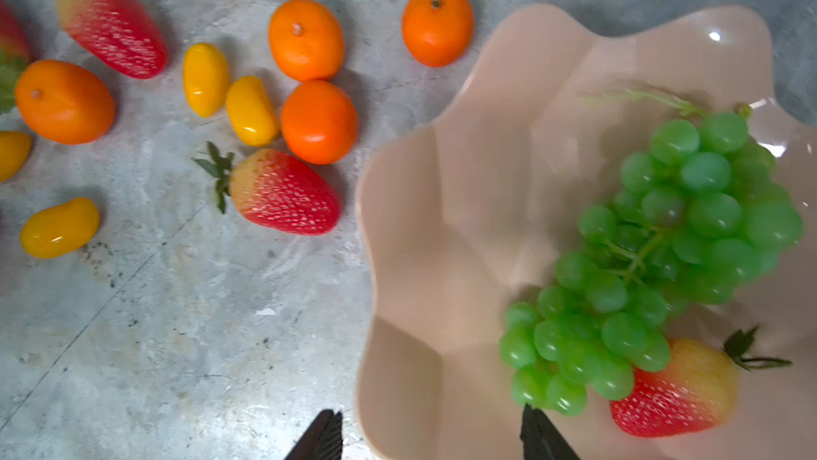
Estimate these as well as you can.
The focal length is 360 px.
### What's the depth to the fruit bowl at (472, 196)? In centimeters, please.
19.9cm

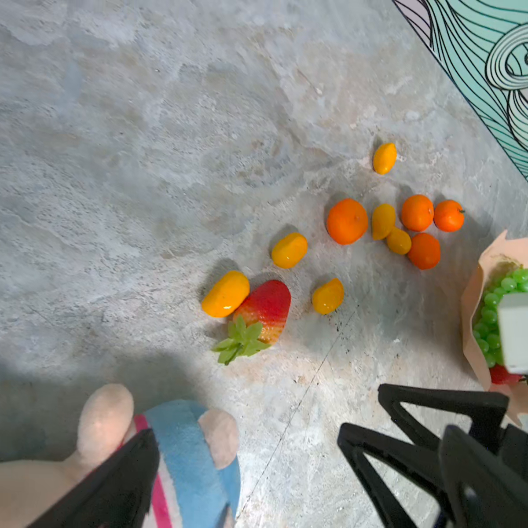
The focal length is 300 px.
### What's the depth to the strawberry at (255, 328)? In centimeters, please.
22.0cm

